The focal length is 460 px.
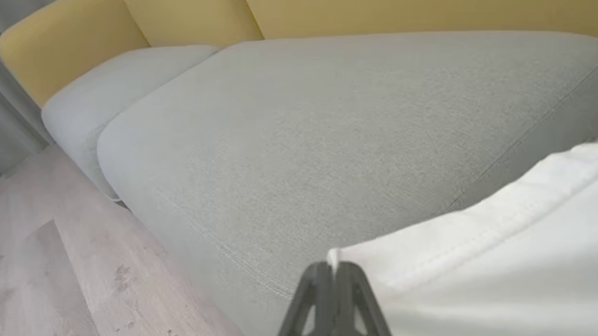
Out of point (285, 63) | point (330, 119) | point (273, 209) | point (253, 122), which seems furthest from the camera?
point (285, 63)

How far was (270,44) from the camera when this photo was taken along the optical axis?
115.8 centimetres

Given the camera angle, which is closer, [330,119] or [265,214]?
[265,214]

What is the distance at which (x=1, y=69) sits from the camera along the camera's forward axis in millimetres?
2863

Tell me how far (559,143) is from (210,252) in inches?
16.87

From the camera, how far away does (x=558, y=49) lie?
1.880 ft

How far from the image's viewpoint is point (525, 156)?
1.542 feet

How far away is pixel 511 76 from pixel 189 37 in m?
1.518

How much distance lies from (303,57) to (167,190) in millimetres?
375

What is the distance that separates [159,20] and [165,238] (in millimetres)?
1464

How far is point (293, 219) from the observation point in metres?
0.492

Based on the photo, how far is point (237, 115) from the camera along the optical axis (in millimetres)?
788

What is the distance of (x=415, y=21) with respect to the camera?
89.3cm

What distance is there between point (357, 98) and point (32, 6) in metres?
2.910

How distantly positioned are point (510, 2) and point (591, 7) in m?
0.123

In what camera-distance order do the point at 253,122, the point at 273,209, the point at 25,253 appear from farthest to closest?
1. the point at 25,253
2. the point at 253,122
3. the point at 273,209

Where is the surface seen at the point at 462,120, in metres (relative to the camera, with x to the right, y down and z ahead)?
(0.182, -0.053, 0.509)

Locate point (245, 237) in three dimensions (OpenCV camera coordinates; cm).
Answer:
(-6.1, 8.0, 52.4)

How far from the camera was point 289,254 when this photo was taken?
18.08 inches

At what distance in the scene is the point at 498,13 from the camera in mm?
736

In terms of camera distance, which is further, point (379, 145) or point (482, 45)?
point (482, 45)

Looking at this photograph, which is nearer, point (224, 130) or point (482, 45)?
point (482, 45)

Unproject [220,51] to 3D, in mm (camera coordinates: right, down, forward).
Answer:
(-210, -310, 1317)
